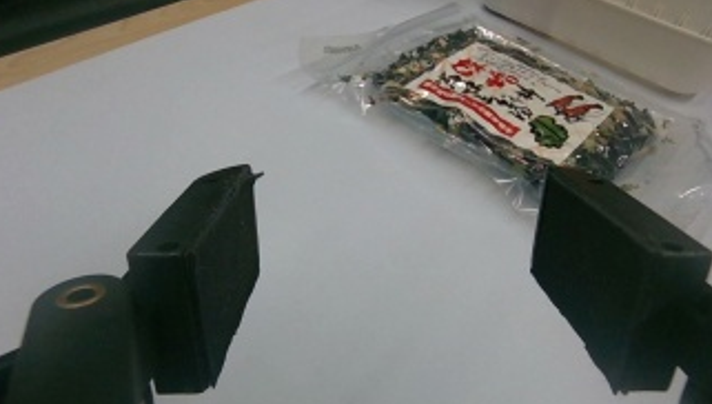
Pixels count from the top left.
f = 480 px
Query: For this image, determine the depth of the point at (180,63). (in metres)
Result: The camera is 0.366 metres from the point at (180,63).
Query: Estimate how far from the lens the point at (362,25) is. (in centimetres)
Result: Depth: 43.0 centimetres.
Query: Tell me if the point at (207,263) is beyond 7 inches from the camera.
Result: no
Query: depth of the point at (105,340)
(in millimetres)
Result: It's about 63 millimetres away.
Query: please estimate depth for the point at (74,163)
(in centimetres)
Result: I'd estimate 28.6 centimetres.
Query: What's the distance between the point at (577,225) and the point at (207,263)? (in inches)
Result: Straight line: 2.6 inches.
